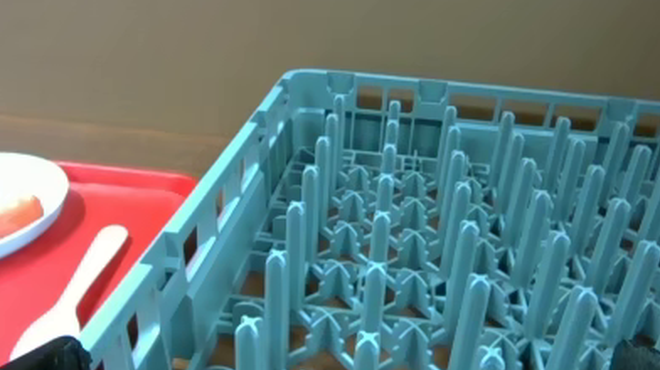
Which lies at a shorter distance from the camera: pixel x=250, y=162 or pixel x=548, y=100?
Pixel x=250, y=162 is closest.
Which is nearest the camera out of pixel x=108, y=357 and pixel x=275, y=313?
It's pixel x=108, y=357.
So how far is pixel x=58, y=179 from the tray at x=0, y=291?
0.133 m or so.
